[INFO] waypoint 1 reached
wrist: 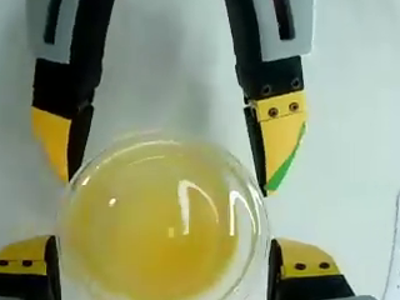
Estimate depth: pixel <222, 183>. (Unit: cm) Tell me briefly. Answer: The camera is 15.4 centimeters from pixel <222, 183>.
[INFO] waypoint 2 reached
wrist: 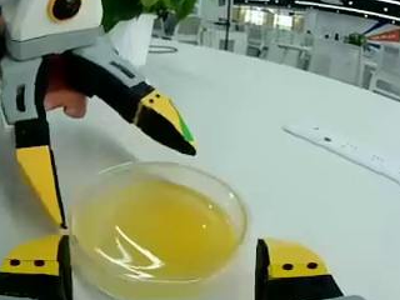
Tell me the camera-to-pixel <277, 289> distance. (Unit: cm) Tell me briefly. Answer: Maybe 7.4 centimeters.
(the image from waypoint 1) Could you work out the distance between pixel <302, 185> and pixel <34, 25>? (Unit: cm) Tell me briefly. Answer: Around 18.1 centimeters.
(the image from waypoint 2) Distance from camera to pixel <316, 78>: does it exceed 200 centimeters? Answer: No.
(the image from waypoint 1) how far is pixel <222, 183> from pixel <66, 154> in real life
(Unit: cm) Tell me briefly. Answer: It's about 8.8 centimeters.
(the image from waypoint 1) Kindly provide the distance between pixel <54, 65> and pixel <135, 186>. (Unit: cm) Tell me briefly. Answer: Around 7.6 centimeters, point to point.
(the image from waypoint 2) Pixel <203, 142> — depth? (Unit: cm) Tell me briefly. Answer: Its depth is about 27.8 centimeters.
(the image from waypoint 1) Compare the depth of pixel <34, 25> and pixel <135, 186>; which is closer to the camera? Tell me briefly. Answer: Pixel <34, 25>, by the look of it.
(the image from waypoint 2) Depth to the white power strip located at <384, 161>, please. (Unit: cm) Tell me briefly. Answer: 27.6 centimeters from the camera.
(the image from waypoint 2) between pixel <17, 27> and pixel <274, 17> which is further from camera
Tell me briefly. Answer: Pixel <274, 17> is the more distant one.
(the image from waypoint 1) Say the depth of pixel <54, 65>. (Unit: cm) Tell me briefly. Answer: Around 8.8 centimeters.
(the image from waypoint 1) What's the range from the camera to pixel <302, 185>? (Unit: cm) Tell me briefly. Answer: Roughly 17.6 centimeters from the viewpoint.
